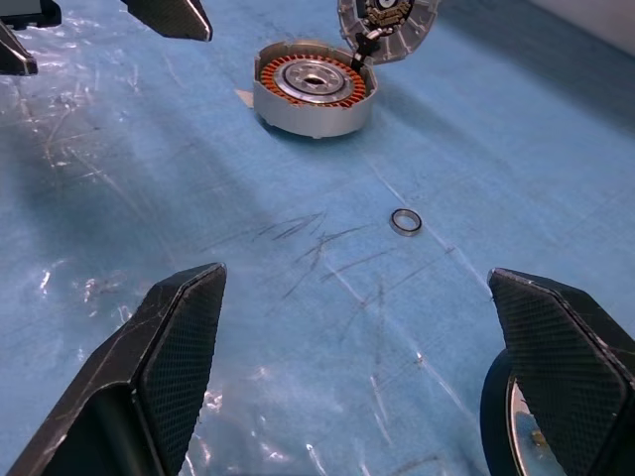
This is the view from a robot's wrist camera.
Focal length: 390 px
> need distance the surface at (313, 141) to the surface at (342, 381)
177 millimetres.
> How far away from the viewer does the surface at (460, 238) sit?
244 millimetres.
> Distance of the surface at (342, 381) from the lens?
177 millimetres.
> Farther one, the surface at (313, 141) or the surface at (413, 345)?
The surface at (313, 141).
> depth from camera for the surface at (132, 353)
63 millimetres.
